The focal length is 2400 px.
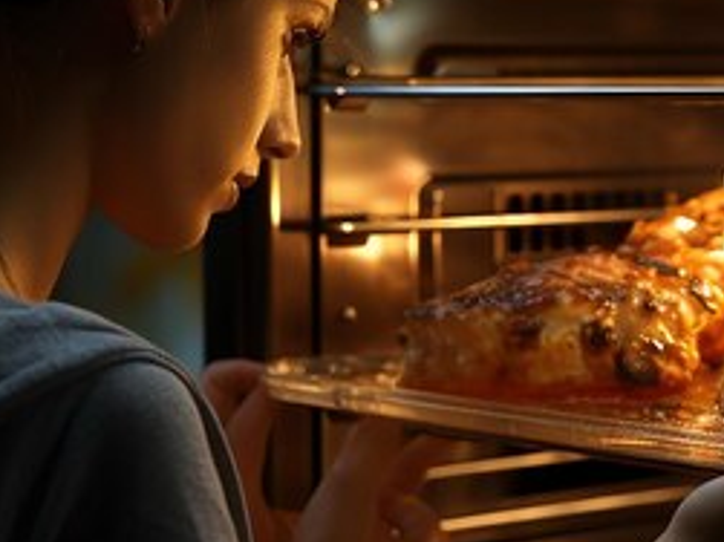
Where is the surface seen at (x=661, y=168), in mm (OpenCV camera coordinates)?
(255, -87, 2037)

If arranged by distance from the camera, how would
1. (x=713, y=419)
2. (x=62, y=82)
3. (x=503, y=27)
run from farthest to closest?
(x=503, y=27), (x=713, y=419), (x=62, y=82)

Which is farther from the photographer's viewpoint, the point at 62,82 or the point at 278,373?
the point at 278,373

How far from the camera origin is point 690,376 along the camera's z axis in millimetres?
1724

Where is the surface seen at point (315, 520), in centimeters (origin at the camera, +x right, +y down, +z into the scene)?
(-3, 18, 170)

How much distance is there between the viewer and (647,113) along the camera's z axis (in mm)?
2012

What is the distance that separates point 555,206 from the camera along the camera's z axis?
1979 mm

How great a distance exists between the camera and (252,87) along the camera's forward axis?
4.11 ft

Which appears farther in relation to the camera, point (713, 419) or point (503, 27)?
point (503, 27)

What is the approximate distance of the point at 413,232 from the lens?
1.86 metres

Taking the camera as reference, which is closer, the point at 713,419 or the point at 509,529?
the point at 713,419

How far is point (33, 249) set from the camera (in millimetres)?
1238

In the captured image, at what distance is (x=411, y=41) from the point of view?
1821 millimetres

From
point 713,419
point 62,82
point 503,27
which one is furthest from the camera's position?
point 503,27

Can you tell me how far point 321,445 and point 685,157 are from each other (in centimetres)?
44

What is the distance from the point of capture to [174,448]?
1.08 meters

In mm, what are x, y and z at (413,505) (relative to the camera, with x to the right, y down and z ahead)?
(38, 170, 1741)

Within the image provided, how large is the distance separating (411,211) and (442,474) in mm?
213

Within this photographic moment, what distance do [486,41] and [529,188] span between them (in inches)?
5.7

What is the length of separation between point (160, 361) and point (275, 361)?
659 millimetres

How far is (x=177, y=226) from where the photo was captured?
49.5 inches

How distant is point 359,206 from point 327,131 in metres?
0.06

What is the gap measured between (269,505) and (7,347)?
0.73 metres
